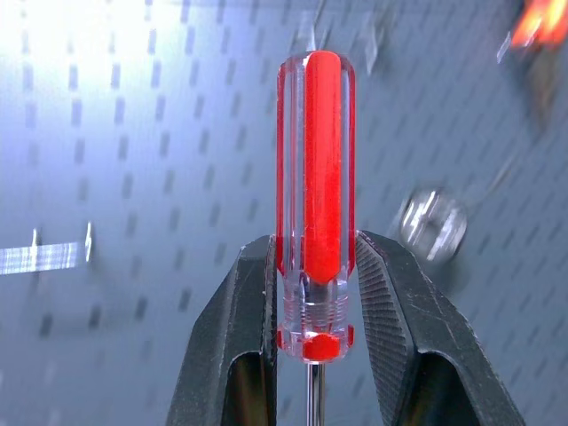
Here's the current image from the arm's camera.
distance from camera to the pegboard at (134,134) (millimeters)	224
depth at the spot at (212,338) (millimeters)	64
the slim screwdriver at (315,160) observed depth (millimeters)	97
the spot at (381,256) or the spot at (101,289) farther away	spot at (101,289)
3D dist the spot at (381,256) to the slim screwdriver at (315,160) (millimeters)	32
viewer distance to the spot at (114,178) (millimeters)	217
